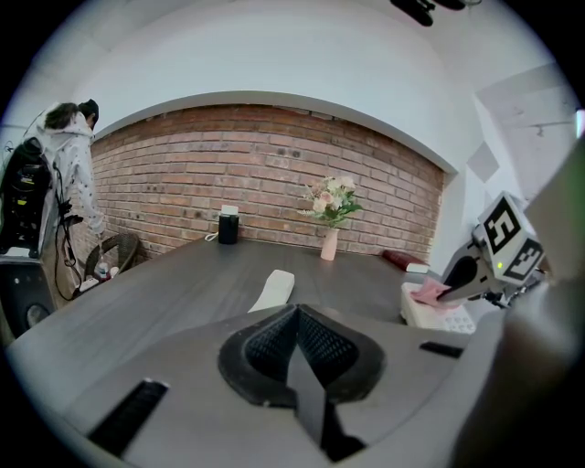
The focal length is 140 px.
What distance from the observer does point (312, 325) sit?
0.08 metres

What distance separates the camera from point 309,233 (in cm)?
68.1

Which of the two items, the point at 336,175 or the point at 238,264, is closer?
the point at 238,264

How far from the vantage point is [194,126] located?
531 mm

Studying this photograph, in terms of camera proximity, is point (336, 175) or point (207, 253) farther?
point (336, 175)

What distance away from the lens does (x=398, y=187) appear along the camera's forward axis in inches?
26.03

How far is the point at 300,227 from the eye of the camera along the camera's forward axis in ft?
2.20

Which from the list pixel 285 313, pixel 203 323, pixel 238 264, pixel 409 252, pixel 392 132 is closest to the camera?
pixel 285 313

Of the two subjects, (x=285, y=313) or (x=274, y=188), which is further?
(x=274, y=188)

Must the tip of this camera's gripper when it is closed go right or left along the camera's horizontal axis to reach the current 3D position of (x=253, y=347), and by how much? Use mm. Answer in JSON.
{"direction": "left", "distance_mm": 29}

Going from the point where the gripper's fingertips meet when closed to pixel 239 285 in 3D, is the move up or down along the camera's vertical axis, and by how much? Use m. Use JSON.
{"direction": "down", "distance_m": 0.060}

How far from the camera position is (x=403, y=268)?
1.740 feet

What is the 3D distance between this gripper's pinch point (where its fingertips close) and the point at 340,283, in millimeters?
292

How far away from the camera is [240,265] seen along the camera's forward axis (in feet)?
1.24

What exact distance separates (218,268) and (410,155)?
3.690ft

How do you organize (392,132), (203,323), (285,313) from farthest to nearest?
(392,132), (203,323), (285,313)

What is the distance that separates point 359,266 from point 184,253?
640mm

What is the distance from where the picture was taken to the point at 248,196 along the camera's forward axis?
0.63 meters

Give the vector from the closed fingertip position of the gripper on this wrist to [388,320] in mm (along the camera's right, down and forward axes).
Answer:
(185, 122, 111)

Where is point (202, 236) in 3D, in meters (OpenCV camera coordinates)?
(-0.483, 0.007, 0.648)

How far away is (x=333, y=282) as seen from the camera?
36.4 cm

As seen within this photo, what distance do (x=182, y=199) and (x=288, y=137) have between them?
0.64 m

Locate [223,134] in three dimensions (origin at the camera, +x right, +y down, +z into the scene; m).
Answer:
(-0.356, -0.506, 0.559)

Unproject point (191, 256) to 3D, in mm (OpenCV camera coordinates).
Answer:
(-316, 67, 365)

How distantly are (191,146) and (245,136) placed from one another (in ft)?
1.01

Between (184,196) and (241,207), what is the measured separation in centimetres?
33.9

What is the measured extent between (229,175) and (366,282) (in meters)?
0.73
